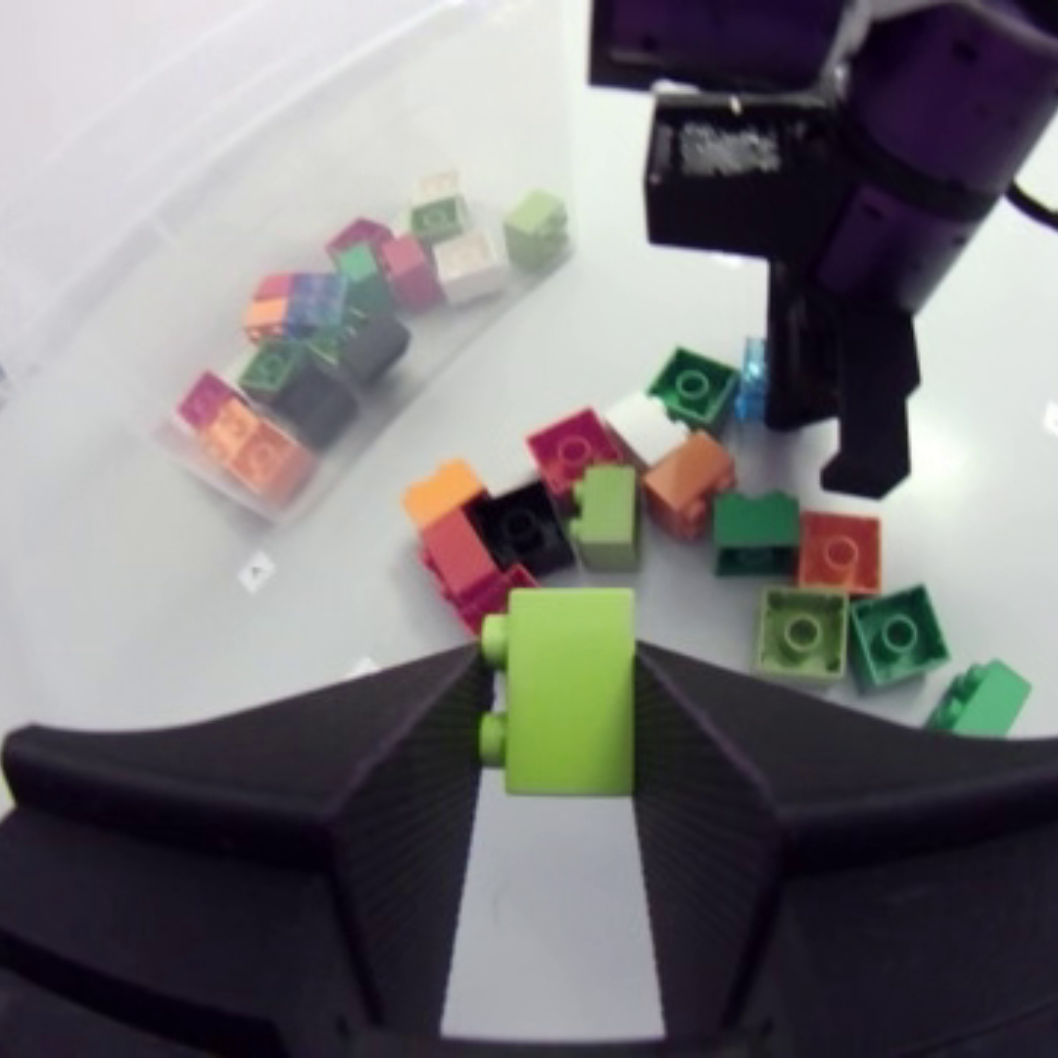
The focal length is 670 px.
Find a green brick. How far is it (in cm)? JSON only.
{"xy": [753, 518], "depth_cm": 23.2}
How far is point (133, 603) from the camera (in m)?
0.305
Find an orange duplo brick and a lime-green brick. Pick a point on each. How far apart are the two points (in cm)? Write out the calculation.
Orange duplo brick: pixel (448, 489), depth ≈ 26.4 cm
Lime-green brick: pixel (603, 527), depth ≈ 24.2 cm
Difference across the image ≈ 6.2 cm
Depth difference = 26.4 − 24.2 = 2.2 cm
Distance = √(difference across the image² + depth difference²) = √(6.2² + 2.2²) = 6.6 cm
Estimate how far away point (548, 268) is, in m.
0.353
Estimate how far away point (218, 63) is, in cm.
27.5
